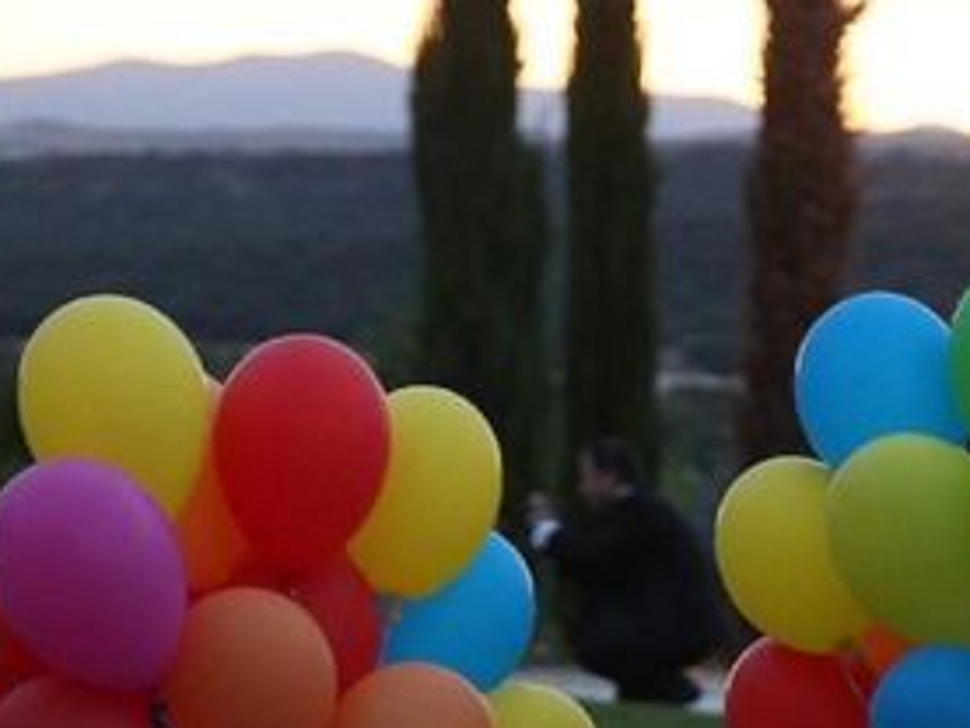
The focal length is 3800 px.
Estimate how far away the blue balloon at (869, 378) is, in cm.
600.4
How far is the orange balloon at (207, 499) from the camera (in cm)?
585.2
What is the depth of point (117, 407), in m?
5.801
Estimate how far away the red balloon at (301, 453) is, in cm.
582.4
